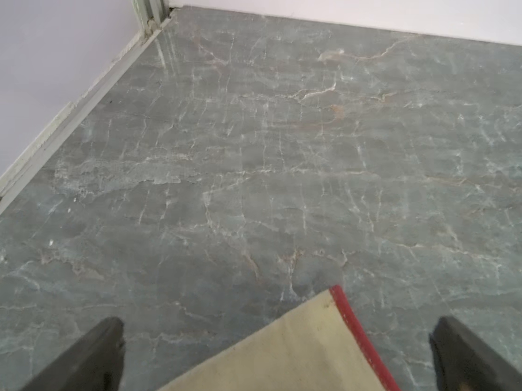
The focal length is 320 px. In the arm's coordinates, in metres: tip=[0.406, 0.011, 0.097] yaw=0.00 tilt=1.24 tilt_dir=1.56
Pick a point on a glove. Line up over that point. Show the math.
Glove: pixel (257, 376)
Going straight down, the gripper lands at: (270, 389)
Error right in the image: about -0.007 m
Error up in the image: about 0.005 m
Image right, in the arm's axes = (cos(yaw), sin(yaw)) = (cos(0.00), sin(0.00)) = (1.000, 0.000)
Image up, in the arm's axes = (-sin(yaw), cos(yaw)) = (0.000, 1.000)
Move = error right * image right + error up * image up = -0.007 * (1.000, 0.000) + 0.005 * (0.000, 1.000) = (-0.007, 0.005) m
Goal = tip + move = (0.406, 0.011) + (-0.007, 0.005) = (0.399, 0.016) m
Distance to move = sqrt((-0.007)^2 + 0.005^2) = 0.009 m
Already lined up (within 0.02 m)? 0.009 < 0.02, so yes
